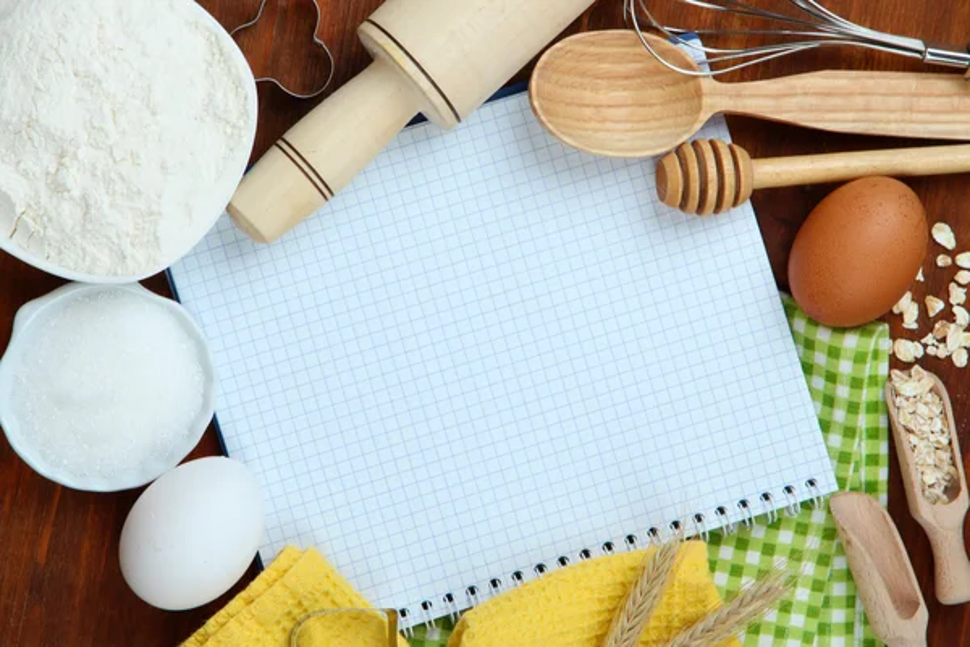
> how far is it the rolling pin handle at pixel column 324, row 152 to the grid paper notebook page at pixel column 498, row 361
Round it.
10 cm
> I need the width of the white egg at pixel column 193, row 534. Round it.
4 cm
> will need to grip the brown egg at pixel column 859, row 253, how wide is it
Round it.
4 cm
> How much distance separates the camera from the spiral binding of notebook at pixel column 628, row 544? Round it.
55 cm
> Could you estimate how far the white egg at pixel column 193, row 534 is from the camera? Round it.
49 cm
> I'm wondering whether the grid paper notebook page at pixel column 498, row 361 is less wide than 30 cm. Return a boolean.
true
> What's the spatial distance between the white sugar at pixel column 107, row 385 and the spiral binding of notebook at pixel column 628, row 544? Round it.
19 cm
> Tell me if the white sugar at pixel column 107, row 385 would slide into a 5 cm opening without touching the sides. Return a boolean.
false
